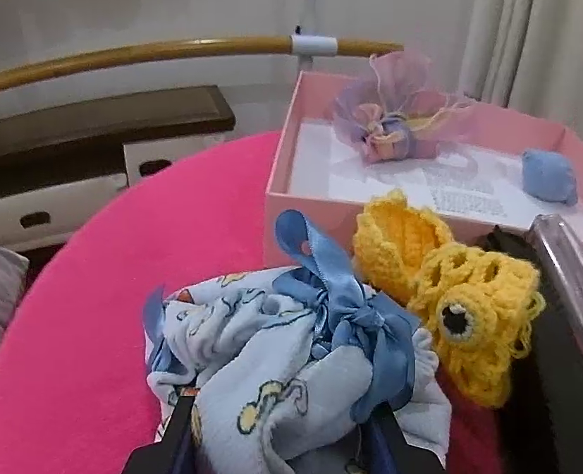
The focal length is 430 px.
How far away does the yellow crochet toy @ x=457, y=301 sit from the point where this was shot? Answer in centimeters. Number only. 13.8
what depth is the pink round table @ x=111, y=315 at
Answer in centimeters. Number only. 21.4
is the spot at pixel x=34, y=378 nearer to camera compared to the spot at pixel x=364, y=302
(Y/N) N
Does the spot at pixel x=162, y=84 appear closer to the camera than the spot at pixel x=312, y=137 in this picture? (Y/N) N
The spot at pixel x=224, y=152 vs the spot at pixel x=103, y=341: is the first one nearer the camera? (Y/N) N
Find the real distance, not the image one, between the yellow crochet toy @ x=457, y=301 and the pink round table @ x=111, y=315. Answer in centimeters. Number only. 16.8
